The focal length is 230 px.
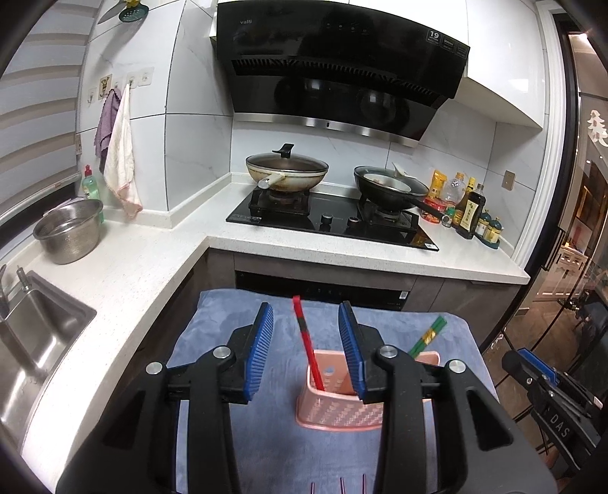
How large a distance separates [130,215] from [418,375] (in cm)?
84.8

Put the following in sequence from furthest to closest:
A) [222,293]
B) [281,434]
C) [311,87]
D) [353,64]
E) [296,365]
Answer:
[311,87], [353,64], [222,293], [296,365], [281,434]

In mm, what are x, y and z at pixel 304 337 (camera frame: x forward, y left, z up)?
(244, 0, -100)

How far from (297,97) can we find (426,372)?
103.7 cm

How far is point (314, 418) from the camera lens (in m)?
0.271

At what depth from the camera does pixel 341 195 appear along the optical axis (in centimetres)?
114.9

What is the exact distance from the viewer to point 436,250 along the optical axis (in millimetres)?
756

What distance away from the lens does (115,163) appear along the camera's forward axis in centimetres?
49.9

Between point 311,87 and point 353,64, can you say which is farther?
point 311,87

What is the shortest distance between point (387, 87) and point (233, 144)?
0.781 meters

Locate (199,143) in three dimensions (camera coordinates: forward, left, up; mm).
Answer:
(748, 391, 382)

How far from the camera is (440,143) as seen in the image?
1.001 metres

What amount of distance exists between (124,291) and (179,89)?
579 mm

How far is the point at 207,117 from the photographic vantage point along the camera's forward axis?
74.9 centimetres

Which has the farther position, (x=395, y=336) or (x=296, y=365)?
(x=395, y=336)

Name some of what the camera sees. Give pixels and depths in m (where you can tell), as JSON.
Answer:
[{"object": "sink", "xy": [41, 326]}, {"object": "steel bowl", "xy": [69, 230]}, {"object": "pink slotted basket", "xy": [334, 414], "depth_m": 0.252}, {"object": "L-shaped white worktop", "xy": [132, 273], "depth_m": 0.446}, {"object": "blue-grey mat", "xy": [235, 315], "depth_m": 0.478}]

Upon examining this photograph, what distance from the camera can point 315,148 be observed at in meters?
1.073

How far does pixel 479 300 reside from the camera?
75.1 cm
